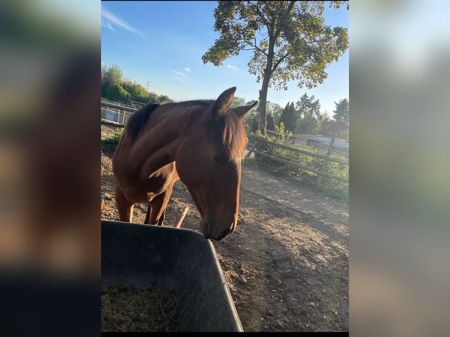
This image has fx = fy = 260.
depth from camera for the brown horse seen at (184,158)
[a] 518 cm [b] 58 cm [c] 250 cm [d] 121 cm

[d]

